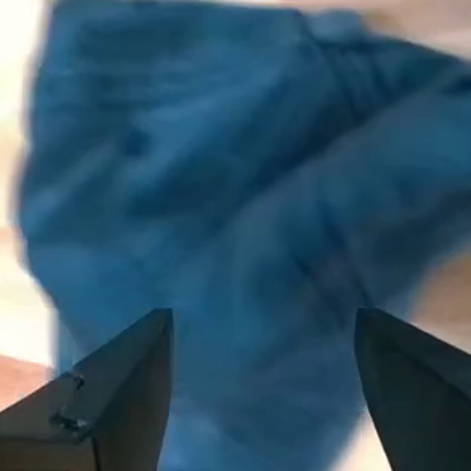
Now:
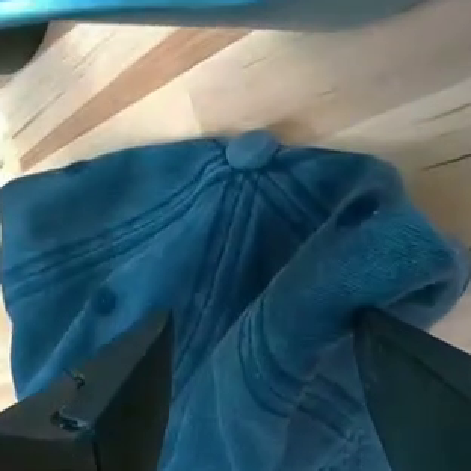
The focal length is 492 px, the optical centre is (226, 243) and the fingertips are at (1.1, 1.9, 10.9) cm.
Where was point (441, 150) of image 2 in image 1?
out of view
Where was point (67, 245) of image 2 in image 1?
[109, 77]
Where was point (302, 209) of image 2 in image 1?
[373, 99]
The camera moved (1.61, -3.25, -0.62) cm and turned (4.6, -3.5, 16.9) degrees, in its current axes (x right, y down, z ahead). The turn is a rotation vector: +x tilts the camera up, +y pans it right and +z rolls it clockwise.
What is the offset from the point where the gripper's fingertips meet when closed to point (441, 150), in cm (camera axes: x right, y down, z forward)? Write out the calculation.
Match in image 1: out of view, so can't triangulate
Depth by eye ≈ 14.0 cm
Right of the camera = (x - centre x) × depth / focal length = (441 - 226) × 14.0 / 492 = 6.1 cm
Down from the camera = (y - centre y) × depth / focal length = (150 - 243) × 14.0 / 492 = -2.6 cm
Offset = (right, down, depth) - fingertips = (6.1, -2.6, 14.0) - (1.1, 1.9, 10.9) = (5.0, -4.5, 3.1) cm
Would closing now pinch that exact spot? no
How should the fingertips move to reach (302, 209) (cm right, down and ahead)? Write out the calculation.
Match in image 1: (373, 99)
Lens distortion: small
Corrected for the turn = (373, 99) rotated by (-4.6, 3.5, -16.9) degrees = (359, 98)
Disparity in y = 98 - 209 = -111 px
Pixels from centre = 98 - 243 = -145 px
Depth = (focal length × move down - pixels from centre × move ahead) / disparity = (492 × (-3.25) - (-145) × (-0.62)) / (-111) = (-1599 - 89.9) / (-111) = -1688.9 / (-111) = 15.2 cm
Right of the camera = (x - centre x) × depth / focal length = (302 - 226) × 15.2 / 492 = 2.3 cm
Down from the camera = (y - centre y) × depth / focal length = (209 - 243) × 15.2 / 492 = -1.1 cm
Offset = (right, down, depth) - fingertips = (2.3, -1.1, 15.2) - (1.1, 1.9, 10.9) = (1.2, -3.0, 4.3) cm
Would closing now pinch that exact spot? no
